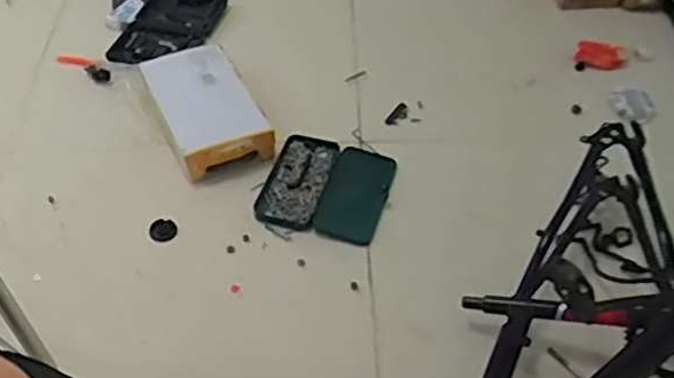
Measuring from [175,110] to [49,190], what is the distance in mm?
326

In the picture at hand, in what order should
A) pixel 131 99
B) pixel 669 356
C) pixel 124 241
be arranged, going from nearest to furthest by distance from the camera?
pixel 669 356 → pixel 124 241 → pixel 131 99

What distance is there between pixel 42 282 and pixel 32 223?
0.14m

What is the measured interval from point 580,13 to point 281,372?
4.142ft

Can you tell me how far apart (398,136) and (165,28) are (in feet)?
2.22

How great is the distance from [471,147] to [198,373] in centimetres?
82.9

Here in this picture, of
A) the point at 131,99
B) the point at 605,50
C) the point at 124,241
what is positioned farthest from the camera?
the point at 605,50

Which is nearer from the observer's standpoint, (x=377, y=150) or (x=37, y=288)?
(x=37, y=288)

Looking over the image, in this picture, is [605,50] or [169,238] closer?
[169,238]

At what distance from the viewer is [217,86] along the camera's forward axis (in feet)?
5.35

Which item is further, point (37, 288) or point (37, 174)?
point (37, 174)

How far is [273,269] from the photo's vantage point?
1.38 metres

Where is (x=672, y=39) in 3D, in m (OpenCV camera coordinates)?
(0.785, -0.350, 1.878)

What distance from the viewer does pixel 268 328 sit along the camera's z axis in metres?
1.29

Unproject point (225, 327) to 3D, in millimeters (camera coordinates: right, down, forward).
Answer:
(-196, 242, 1274)

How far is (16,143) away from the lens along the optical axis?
160.7cm

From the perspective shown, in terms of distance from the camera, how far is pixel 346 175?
1554 millimetres

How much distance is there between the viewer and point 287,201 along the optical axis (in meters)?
1.50

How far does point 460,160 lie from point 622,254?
370mm

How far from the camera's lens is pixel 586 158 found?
157.6 centimetres

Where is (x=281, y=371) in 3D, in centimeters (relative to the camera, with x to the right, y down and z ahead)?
(-9.6, 31.6, 126.1)

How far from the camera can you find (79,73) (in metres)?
1.76

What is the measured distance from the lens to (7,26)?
75.02 inches
